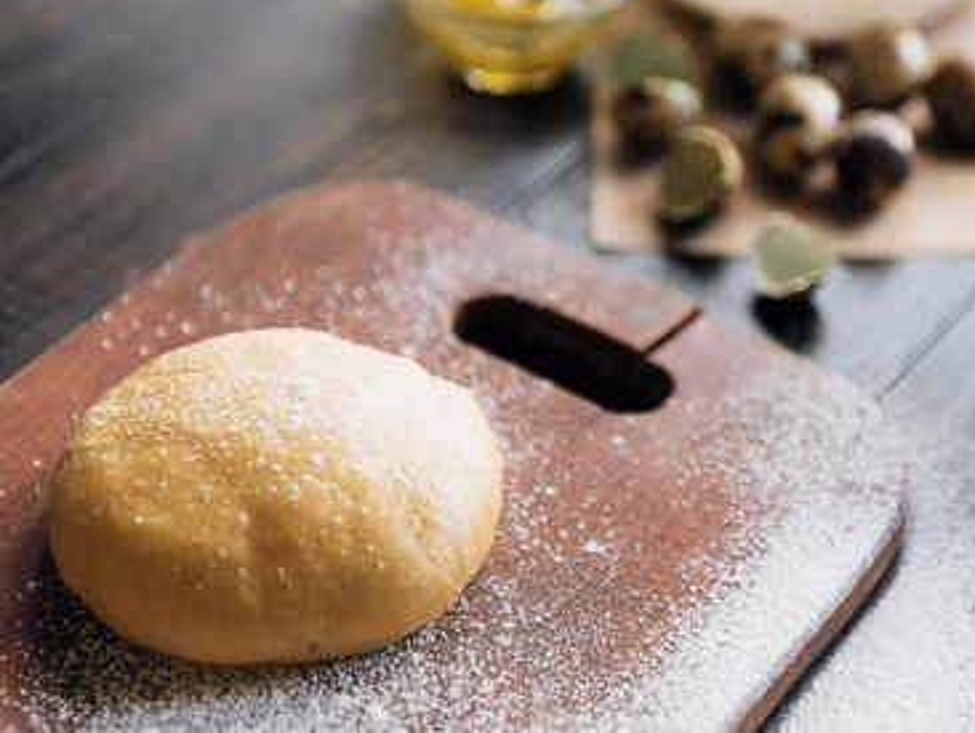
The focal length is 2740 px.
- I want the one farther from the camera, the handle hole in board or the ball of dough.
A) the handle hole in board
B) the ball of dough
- A
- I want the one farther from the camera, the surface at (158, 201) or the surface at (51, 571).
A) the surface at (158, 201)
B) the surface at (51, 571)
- A
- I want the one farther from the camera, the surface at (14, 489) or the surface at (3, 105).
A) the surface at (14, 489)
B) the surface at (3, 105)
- B
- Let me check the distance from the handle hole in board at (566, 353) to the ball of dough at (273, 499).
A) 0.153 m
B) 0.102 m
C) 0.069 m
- A
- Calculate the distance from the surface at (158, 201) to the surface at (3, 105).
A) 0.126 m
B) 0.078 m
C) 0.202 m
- B
